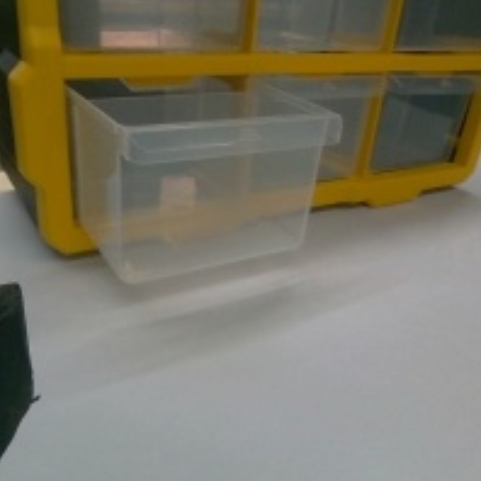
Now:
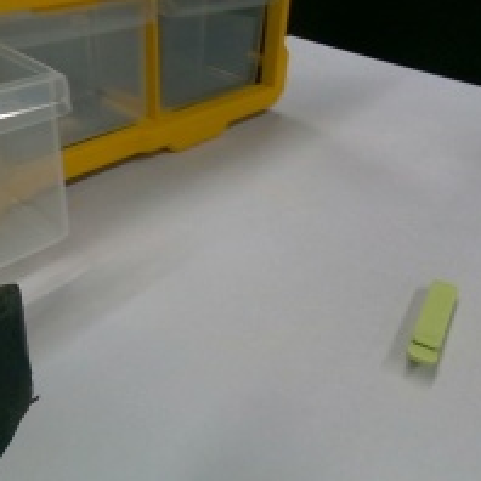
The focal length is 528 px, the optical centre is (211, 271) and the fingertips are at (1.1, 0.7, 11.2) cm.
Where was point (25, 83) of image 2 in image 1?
[311, 116]
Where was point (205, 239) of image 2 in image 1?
[402, 275]
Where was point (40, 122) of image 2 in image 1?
[309, 147]
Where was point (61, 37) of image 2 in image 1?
[311, 98]
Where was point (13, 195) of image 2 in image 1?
[255, 213]
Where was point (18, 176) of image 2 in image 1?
[261, 198]
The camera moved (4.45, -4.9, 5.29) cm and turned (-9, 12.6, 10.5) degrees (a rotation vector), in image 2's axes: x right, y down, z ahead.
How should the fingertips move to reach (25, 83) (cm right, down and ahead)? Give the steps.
In image 1: (311, 116)
Lens distortion: small
Corrected for the turn = (311, 116) rotated by (9, -12.6, -10.5) degrees = (157, 17)
Parallax in x = 157 - 25 = 132 px
Pixels from centre = 157 - 211 = -54 px
Depth = (focal length × move right - pixels from centre × move ahead) / parallax = (528 × 4.45 - (-54) × 5.29) / 132 = (2349.6 - (-285.66)) / 132 = 2635.26 / 132 = 20.0 cm
Right of the camera = (x - centre x) × depth / focal length = (25 - 211) × 20.0 / 528 = -7.0 cm
Down from the camera = (y - centre y) × depth / focal length = (83 - 271) × 20.0 / 528 = -7.1 cm
Offset = (right, down, depth) - fingertips = (-7.0, -7.1, 20.0) - (1.1, 0.7, 11.2) = (-8.1, -7.8, 8.8) cm
Between the fingers? no
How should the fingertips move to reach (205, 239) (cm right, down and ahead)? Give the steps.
In image 1: (402, 275)
Lens distortion: small
Corrected for the turn = (402, 275) rotated by (9, -12.6, -10.5) degrees = (271, 170)
Parallax in y = 170 - 239 = -69 px
Pixels from centre = 170 - 271 = -101 px
Depth = (focal length × move down - pixels from centre × move ahead) / parallax = (528 × (-4.9) - (-101) × 5.29) / (-69) = (-2587.2 - (-534.29)) / (-69) = -2052.91 / (-69) = 29.8 cm
Right of the camera = (x - centre x) × depth / focal length = (205 - 211) × 29.8 / 528 = -0.3 cm
Down from the camera = (y - centre y) × depth / focal length = (239 - 271) × 29.8 / 528 = -1.8 cm
Offset = (right, down, depth) - fingertips = (-0.3, -1.8, 29.8) - (1.1, 0.7, 11.2) = (-1.4, -2.5, 18.6) cm
Between the fingers? no
